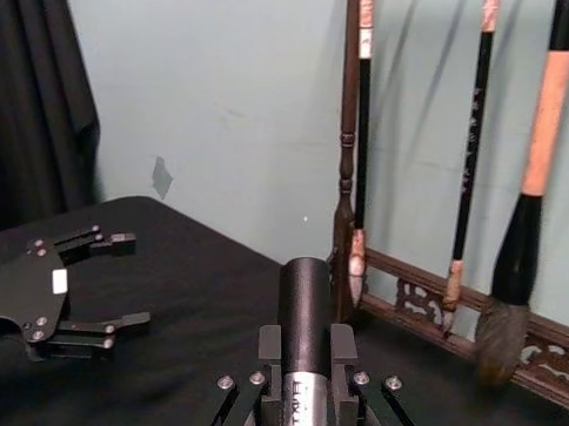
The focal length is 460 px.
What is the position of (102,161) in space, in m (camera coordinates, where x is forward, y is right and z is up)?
(0.956, -0.377, 0.108)

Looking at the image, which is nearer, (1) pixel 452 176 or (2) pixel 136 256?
(1) pixel 452 176

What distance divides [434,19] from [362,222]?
17.0 cm

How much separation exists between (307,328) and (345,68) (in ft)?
0.79

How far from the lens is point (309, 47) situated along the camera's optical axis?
46.3 cm

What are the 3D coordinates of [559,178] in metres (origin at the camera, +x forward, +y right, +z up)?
(0.323, 0.193, 0.024)

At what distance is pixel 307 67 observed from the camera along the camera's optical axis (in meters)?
0.47

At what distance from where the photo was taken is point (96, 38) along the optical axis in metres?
0.80

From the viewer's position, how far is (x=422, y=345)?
445 millimetres

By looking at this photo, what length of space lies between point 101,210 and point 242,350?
1.436 feet

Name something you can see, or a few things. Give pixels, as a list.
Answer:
- silver band (306, 401)

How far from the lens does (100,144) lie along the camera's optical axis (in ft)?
3.07

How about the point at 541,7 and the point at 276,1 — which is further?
the point at 276,1

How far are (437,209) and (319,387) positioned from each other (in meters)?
0.29

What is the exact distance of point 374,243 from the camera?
473 mm

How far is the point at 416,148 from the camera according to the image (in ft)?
1.32

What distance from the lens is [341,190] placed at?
390 millimetres

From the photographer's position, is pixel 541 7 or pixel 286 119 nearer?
pixel 541 7
